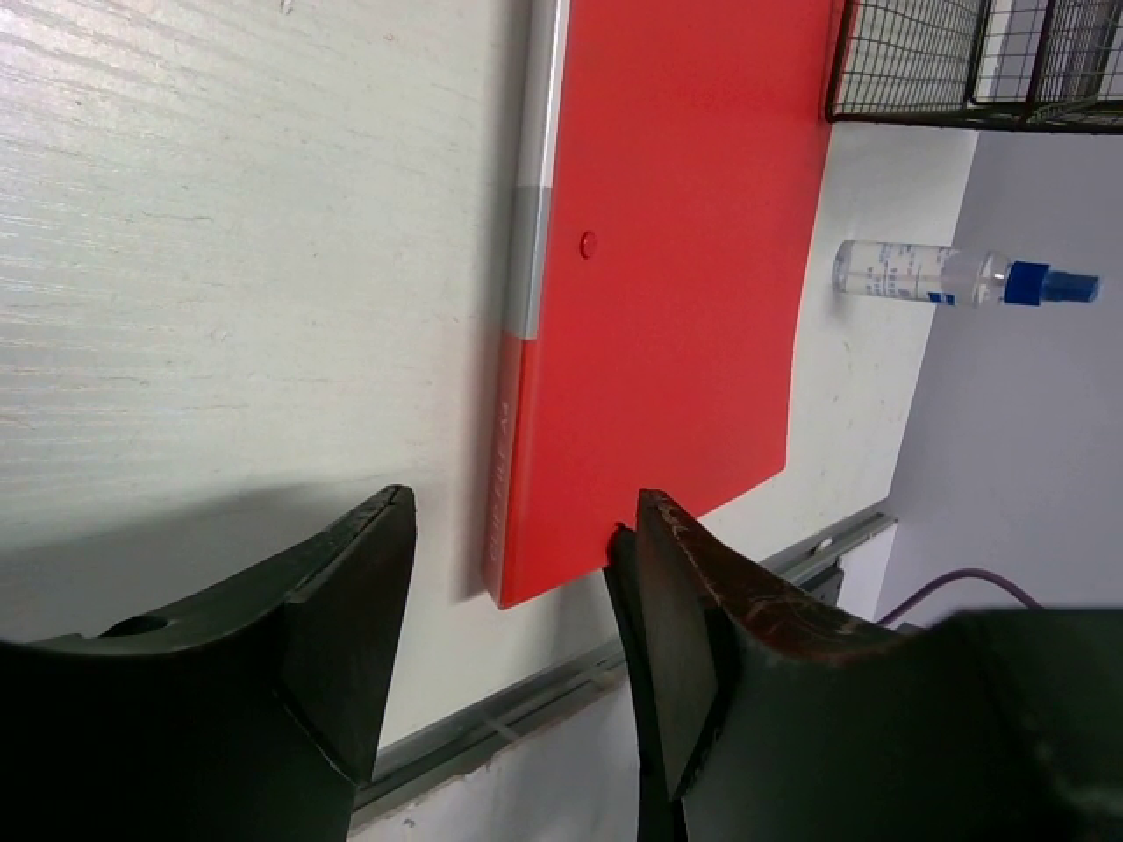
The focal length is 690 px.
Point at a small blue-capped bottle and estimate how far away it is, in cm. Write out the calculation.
Pixel: (886, 271)
Edges: (963, 306), (968, 250)
Span in pixels = √((968 - 963)² + (306 - 250)²) = 56 px
True span ≈ 3.0 cm
Depth = focal length · true span / span in pixels = 690 · 3.0 / 56 = 37.0 cm
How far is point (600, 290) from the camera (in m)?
0.23
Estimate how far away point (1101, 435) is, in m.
0.61
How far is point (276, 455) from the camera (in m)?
0.17
